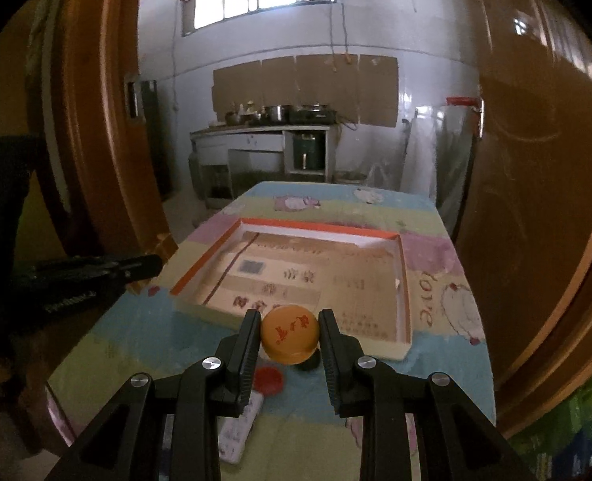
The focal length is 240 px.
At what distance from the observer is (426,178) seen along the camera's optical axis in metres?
1.307

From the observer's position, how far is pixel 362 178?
6.542 feet

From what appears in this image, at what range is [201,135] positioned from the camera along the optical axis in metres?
1.880

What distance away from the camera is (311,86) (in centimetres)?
188.3

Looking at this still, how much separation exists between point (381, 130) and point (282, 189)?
1647 millimetres

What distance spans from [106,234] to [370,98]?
2139 mm

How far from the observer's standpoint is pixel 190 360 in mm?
237

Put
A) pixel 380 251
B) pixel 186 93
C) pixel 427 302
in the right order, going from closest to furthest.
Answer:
1. pixel 427 302
2. pixel 380 251
3. pixel 186 93

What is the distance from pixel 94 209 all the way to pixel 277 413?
0.373 m

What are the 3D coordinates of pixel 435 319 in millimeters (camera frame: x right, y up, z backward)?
(185, -101, -273)

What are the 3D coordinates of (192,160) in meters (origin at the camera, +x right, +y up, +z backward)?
(-1.067, 0.844, -2.284)

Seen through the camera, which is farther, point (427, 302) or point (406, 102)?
point (406, 102)

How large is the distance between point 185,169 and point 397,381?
308.5cm

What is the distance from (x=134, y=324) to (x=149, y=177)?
9.97 inches

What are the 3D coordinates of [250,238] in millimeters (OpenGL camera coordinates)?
(-87, 3, -458)

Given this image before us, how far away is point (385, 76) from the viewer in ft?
5.414

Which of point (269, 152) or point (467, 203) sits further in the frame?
point (269, 152)

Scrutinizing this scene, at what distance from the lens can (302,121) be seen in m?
1.618

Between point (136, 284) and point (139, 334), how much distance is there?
0.511 ft

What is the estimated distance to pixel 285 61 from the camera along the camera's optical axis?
1.816 metres

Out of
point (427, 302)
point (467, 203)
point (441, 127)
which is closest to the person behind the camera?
point (427, 302)

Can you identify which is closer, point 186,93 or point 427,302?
point 427,302

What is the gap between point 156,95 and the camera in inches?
83.40
